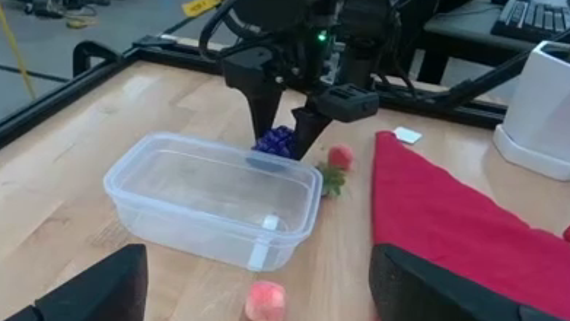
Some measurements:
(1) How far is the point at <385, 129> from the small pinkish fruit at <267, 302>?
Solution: The 3D distance between the point at <385, 129> and the small pinkish fruit at <267, 302> comes to 42.4 cm.
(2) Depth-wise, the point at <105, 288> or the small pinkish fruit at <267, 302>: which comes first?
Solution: Of the two, the point at <105, 288> and the small pinkish fruit at <267, 302>, the one nearest the camera is the point at <105, 288>.
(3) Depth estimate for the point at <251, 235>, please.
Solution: In camera coordinates, the point at <251, 235> has a depth of 34.7 cm.
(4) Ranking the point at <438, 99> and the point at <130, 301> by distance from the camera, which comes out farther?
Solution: Between the point at <438, 99> and the point at <130, 301>, the one lying at greater depth is the point at <438, 99>.
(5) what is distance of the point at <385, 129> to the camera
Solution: From where the picture was taken, the point at <385, 129> is about 69.1 cm away.
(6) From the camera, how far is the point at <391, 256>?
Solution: The distance from the camera to the point at <391, 256> is 10.0 cm.
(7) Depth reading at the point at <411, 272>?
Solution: Along the camera's viewing axis, the point at <411, 272> is 9.1 cm out.
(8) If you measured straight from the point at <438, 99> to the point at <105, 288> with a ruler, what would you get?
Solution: Measured in 3D, the distance from the point at <438, 99> to the point at <105, 288> is 73.6 cm.
